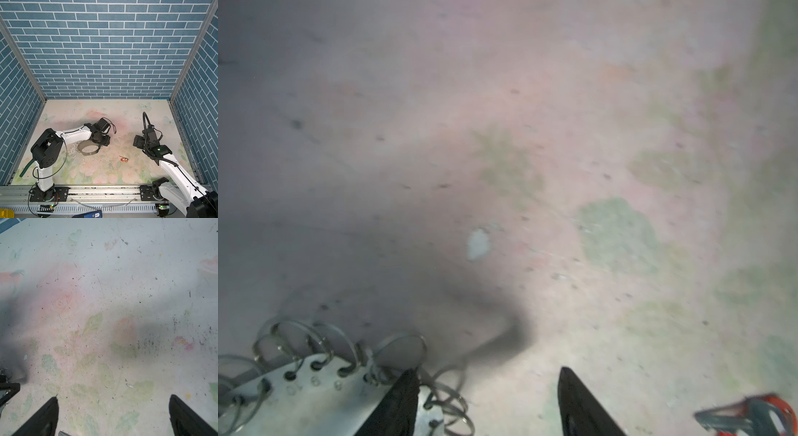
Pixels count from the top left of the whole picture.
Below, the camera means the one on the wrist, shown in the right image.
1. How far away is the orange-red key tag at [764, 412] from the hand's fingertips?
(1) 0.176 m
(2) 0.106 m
1
